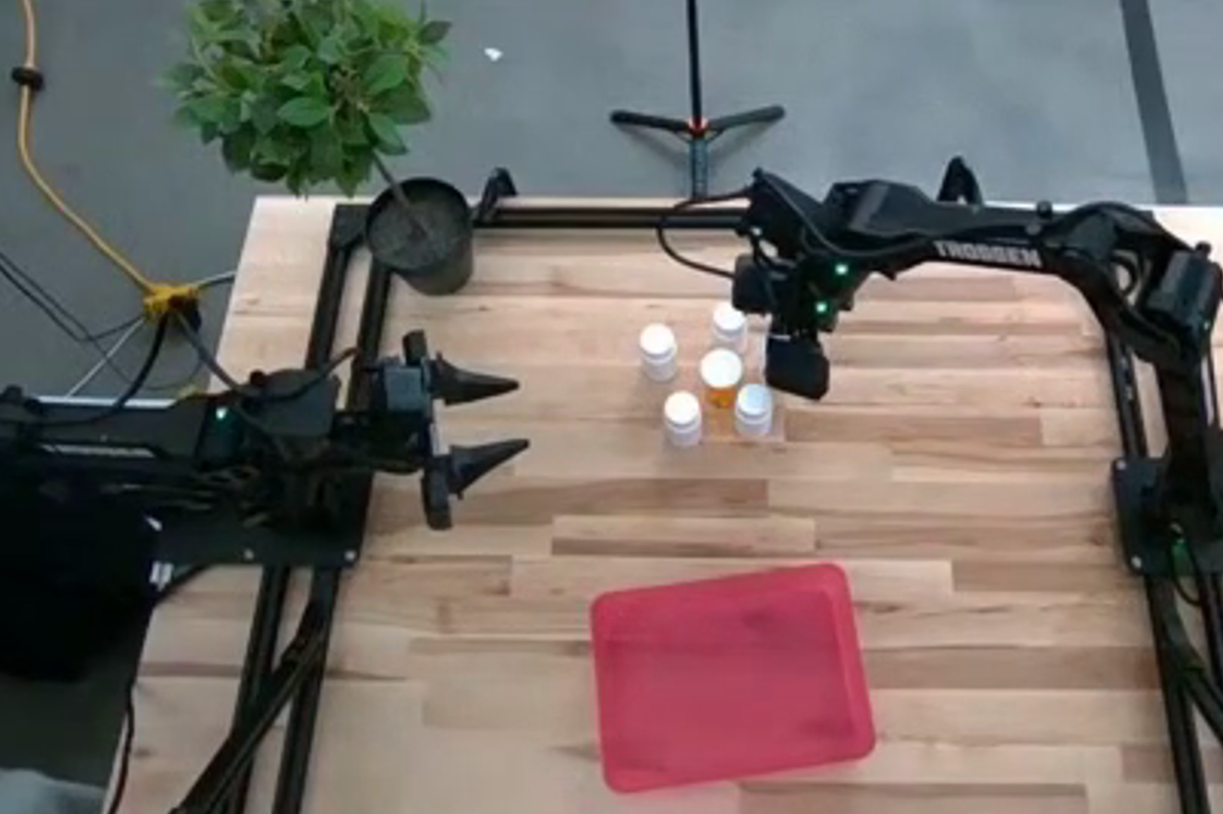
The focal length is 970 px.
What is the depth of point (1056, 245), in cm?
73.2
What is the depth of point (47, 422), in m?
0.82
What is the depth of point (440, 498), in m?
0.82
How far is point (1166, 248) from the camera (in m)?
0.75
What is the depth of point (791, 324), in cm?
97.3
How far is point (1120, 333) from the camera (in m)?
0.74
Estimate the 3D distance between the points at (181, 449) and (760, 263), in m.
0.54
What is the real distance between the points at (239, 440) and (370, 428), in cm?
10.6
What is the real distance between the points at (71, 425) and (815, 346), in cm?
66.6
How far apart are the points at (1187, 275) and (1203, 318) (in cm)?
3.4
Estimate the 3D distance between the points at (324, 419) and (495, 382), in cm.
17.6
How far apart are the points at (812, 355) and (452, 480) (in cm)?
35.8
